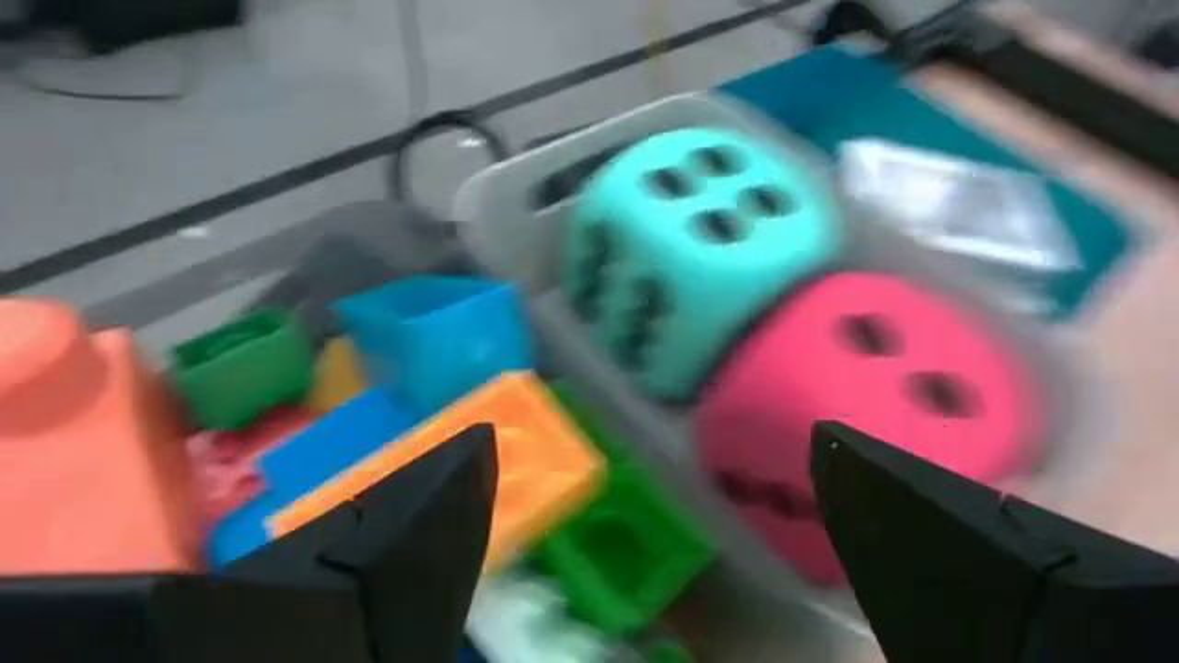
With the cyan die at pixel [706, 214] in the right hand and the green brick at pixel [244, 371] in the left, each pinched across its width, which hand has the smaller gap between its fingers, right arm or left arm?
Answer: Left arm.
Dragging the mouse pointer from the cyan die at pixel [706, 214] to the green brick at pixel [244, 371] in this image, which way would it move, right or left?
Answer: Left.
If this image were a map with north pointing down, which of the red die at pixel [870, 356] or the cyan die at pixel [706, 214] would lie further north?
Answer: The red die.
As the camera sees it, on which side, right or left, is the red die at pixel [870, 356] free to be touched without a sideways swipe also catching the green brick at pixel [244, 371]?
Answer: Right.
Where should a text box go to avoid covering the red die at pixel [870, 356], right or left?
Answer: Left.
